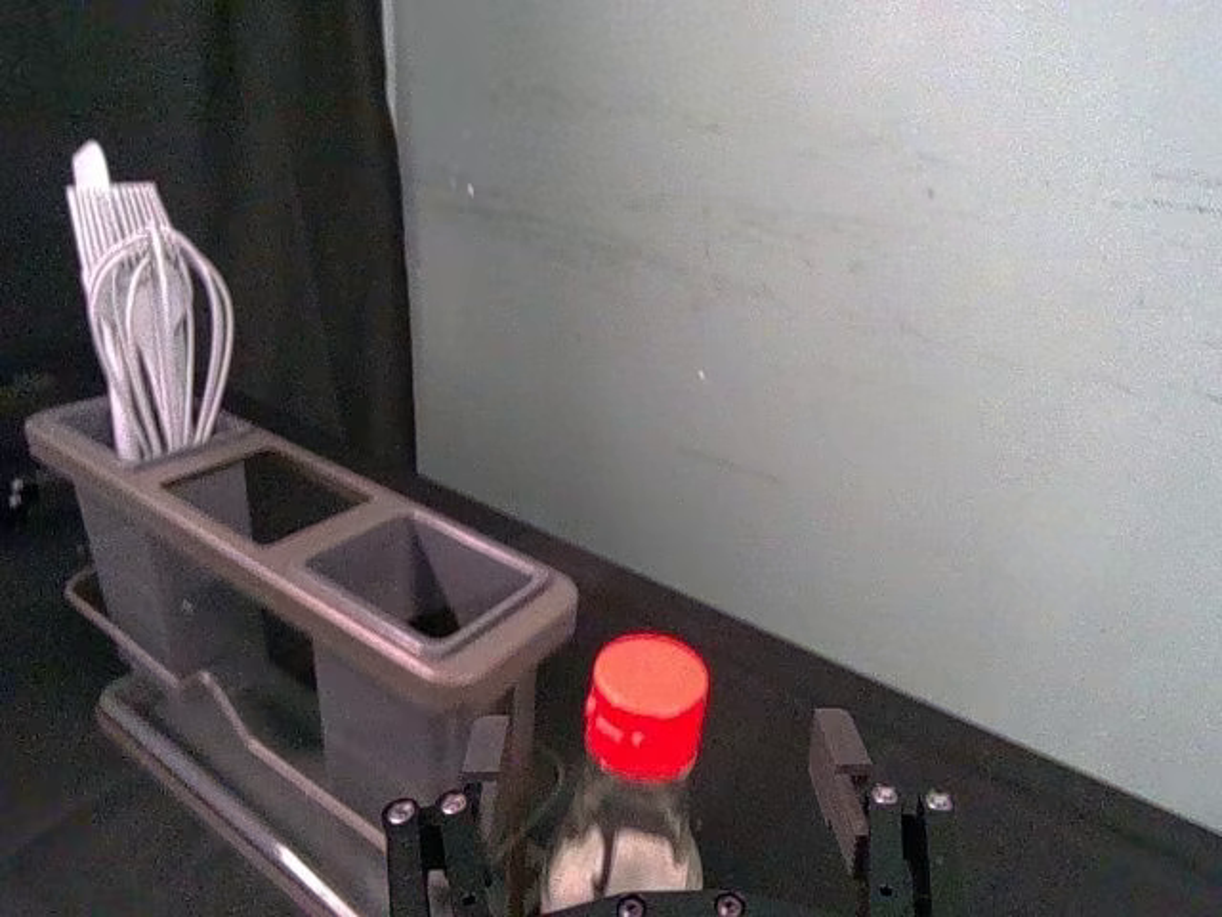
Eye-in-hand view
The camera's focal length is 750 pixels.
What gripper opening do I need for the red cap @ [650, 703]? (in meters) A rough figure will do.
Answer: 0.03m, roughly.
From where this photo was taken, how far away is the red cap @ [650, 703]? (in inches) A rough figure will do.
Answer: Maybe 7in.
